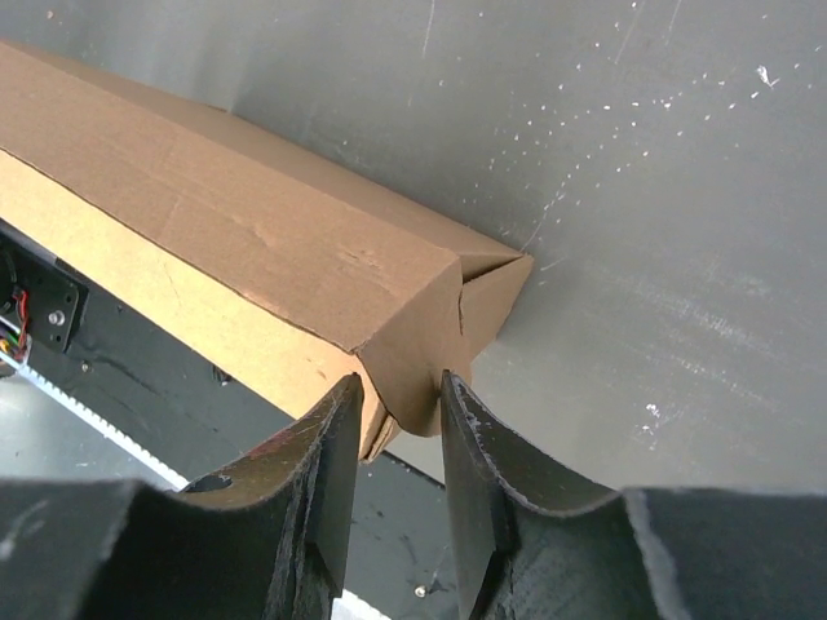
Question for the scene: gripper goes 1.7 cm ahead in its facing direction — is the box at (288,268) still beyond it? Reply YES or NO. YES
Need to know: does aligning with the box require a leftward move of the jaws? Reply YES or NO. YES
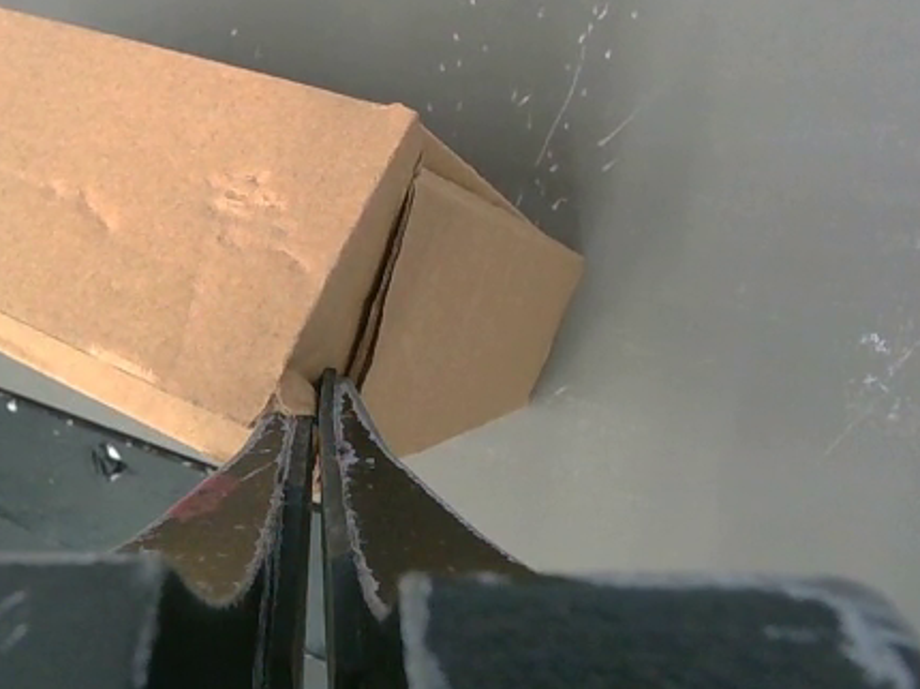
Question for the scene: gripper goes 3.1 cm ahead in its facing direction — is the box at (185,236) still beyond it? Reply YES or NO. NO
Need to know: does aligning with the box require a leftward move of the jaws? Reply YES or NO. YES
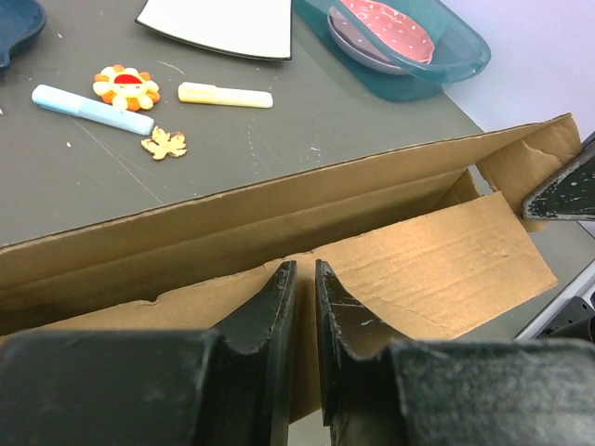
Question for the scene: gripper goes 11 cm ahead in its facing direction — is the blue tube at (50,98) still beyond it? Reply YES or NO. YES
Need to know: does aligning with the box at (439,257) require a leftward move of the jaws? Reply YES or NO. NO
